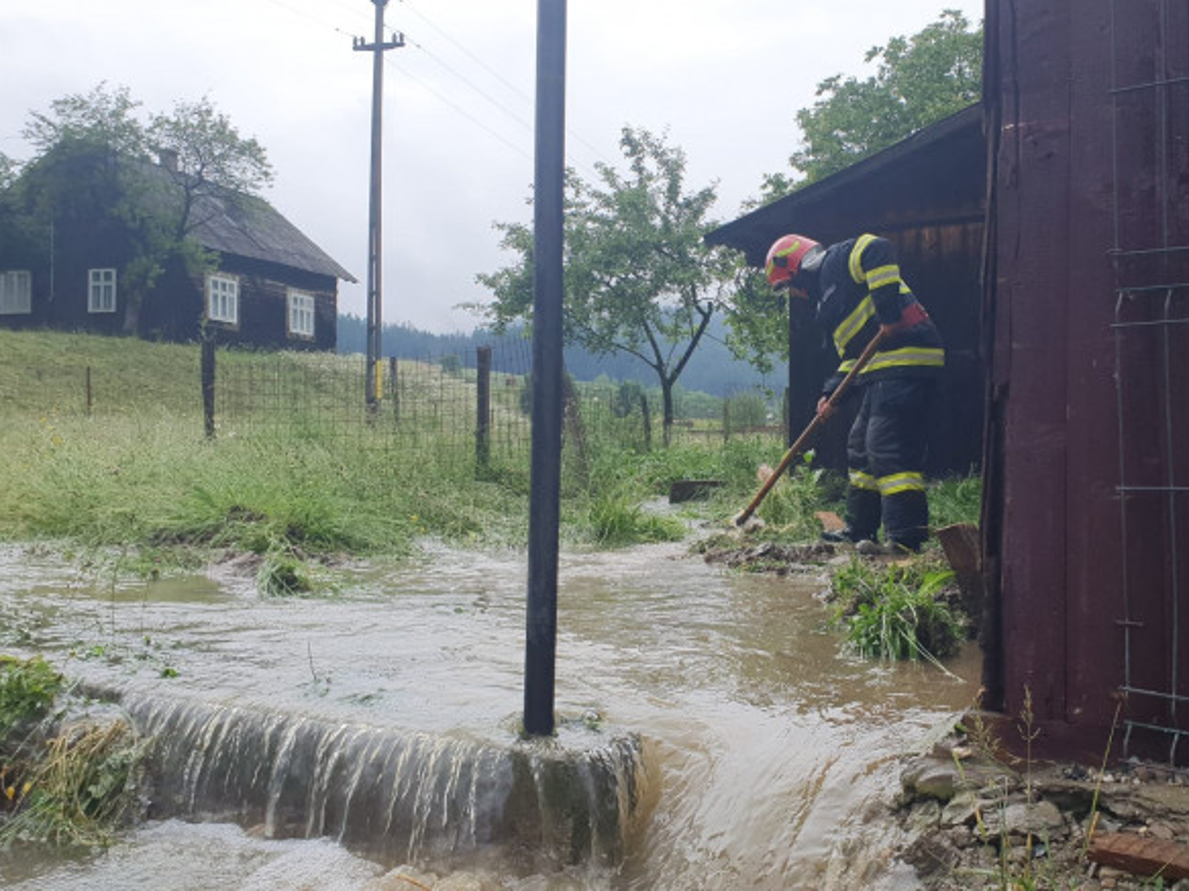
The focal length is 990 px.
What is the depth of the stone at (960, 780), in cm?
258.6
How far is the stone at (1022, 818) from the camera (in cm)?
237.5
